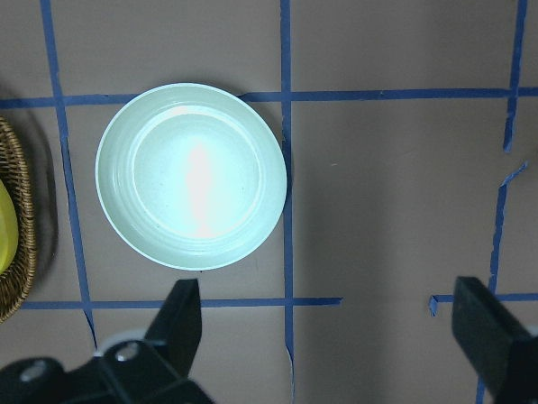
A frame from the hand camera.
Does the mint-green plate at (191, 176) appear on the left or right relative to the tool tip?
Left
